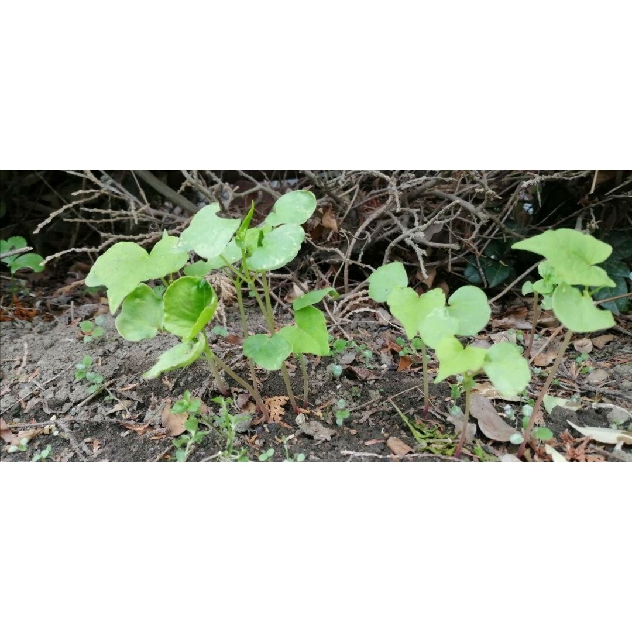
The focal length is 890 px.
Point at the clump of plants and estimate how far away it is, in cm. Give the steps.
Pixel: (201, 298)
Endpoints: (87, 285), (333, 292)
Size in the image = √((333 - 87)² + (292 - 285)²) = 246 px
Physical size ≈ 13.2 cm
Depth = focal length × physical size / size in the image = 890 × 13.2 / 246 = 47.8 cm
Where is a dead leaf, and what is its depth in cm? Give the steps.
Pixel: (490, 419)
Endpoints: (470, 395), (507, 440)
Size in the image = √((507 - 470)² + (440 - 395)²) = 58 px
Physical size ≈ 3.4 cm
Depth = focal length × physical size / size in the image = 890 × 3.4 / 58 = 52.2 cm
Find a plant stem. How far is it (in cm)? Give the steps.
Pixel: (545, 391)
Endpoints: (517, 456), (570, 330)
Size in the image = √((570 - 517)² + (456 - 330)²) = 137 px
Physical size ≈ 7.3 cm
Depth = focal length × physical size / size in the image = 890 × 7.3 / 137 = 47.4 cm
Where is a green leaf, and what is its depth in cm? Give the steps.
Pixel: (570, 254)
Endpoints: (518, 242), (614, 284)
Size in the image = √((614 - 518)² + (284 - 242)²) = 105 px
Physical size ≈ 5.1 cm
Depth = focal length × physical size / size in the image = 890 × 5.1 / 105 = 43.2 cm
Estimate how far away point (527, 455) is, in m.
0.489
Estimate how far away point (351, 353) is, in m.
0.588
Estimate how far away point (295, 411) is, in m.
0.529
